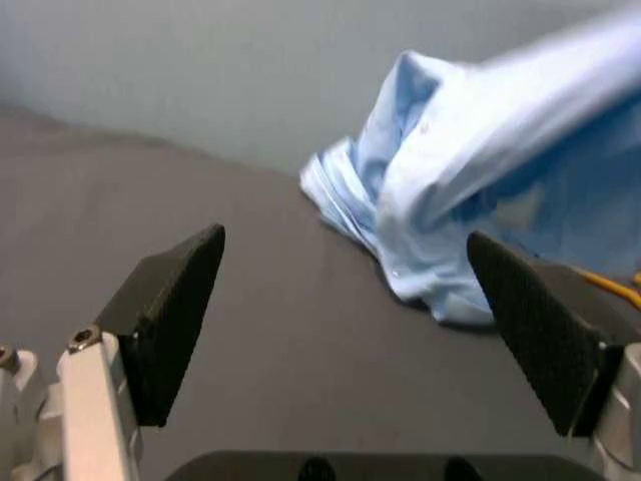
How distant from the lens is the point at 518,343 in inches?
3.92

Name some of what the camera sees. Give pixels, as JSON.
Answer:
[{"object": "yellow hanger", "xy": [613, 284]}]

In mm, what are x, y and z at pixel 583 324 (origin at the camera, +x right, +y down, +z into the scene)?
(64, 15, 77)

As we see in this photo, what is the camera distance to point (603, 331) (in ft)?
0.246

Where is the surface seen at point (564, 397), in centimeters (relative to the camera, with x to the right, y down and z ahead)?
(6.3, 3.0, 8.2)

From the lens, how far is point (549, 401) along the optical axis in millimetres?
87

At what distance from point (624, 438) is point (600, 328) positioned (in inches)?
0.70

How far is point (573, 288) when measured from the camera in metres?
0.088

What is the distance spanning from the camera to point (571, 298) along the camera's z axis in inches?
3.35

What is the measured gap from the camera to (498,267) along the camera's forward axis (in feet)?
0.358

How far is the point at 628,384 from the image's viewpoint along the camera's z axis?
2.75 inches

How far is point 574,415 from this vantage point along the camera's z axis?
8.0 centimetres
